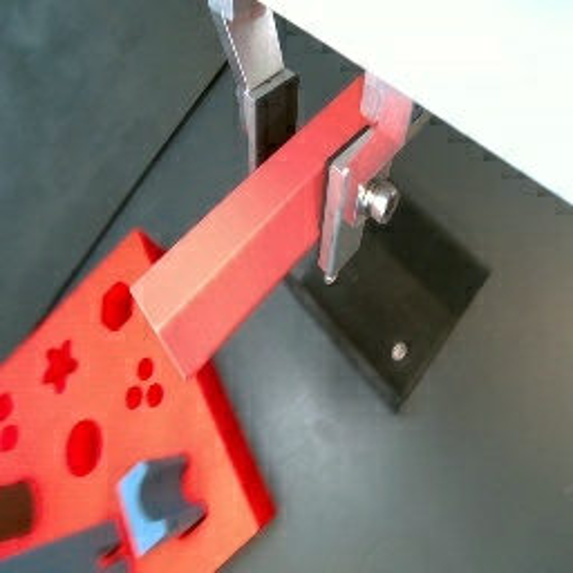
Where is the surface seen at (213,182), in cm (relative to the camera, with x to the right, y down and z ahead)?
(-7.2, -8.7, 38.1)

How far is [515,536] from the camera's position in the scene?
0.249 metres

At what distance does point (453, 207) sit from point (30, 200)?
425 mm

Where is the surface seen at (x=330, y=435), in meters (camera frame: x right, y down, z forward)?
(0.043, 0.093, 0.297)

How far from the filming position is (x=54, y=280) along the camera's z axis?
39.8 cm

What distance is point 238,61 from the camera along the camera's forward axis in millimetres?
130

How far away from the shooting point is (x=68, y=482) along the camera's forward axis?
29.8cm

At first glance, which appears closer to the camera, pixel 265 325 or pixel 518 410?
pixel 518 410

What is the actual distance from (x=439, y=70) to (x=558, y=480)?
28.1 cm

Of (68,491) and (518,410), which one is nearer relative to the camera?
(518,410)

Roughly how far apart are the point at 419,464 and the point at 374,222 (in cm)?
15.4

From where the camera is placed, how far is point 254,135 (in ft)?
0.470

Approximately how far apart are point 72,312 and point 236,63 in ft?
0.935

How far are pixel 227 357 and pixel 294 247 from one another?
0.706 feet

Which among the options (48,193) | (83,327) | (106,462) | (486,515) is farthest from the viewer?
(48,193)

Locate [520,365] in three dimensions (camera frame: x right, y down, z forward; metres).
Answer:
(0.187, 0.045, 0.269)

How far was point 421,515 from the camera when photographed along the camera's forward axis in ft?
0.874

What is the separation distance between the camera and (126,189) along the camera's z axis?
399mm

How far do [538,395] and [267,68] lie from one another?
0.267 meters

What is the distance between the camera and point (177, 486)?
26.5 centimetres

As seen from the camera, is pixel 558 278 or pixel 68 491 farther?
pixel 68 491

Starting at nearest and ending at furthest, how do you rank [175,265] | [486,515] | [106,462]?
[175,265]
[486,515]
[106,462]

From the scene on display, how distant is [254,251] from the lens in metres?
0.125
